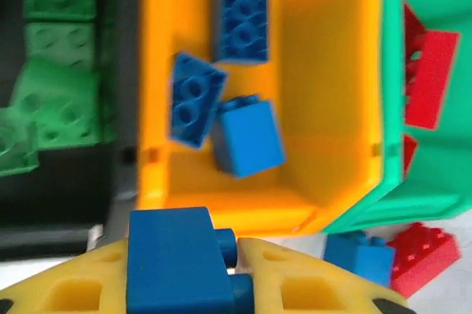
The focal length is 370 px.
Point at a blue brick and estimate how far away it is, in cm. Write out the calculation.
Pixel: (170, 265)
Opposite edges: (127, 276), (250, 276)
Apparent size = 250 - 127 = 123 px
Physical size: about 2.4 cm
Distance from the camera = focal length * physical size / apparent size = 370 * 2.4 / 123 = 7.2 cm
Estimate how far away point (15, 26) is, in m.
0.201
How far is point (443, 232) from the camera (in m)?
0.275
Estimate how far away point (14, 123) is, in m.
0.183
